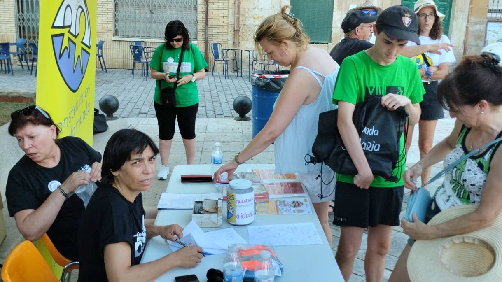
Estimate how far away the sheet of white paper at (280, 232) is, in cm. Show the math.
Edge pixels: (248, 237), (318, 232)
True size ≈ 32.5 cm
Size in pixels = √((318 - 248)² + (237 - 232)²) = 70 px
Focal length ≈ 480 px
Depth = focal length × true size / size in pixels = 480 × 32.5 / 70 = 222.9 cm
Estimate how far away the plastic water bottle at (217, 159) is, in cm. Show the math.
Edge pixels: (215, 142), (215, 171)
True size ≈ 19.8 cm
Size in pixels = 171 - 142 = 29 px
Depth = focal length × true size / size in pixels = 480 × 19.8 / 29 = 327.7 cm
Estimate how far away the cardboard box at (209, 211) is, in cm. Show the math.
Edge pixels: (191, 216), (222, 216)
True size ≈ 15.8 cm
Size in pixels = 222 - 191 = 31 px
Depth = focal length × true size / size in pixels = 480 × 15.8 / 31 = 244.6 cm
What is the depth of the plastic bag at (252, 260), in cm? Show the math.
Edge pixels: (229, 246), (281, 275)
True size ≈ 23.8 cm
Size in pixels = √((281 - 229)² + (275 - 246)²) = 60 px
Depth = focal length × true size / size in pixels = 480 × 23.8 / 60 = 190.4 cm
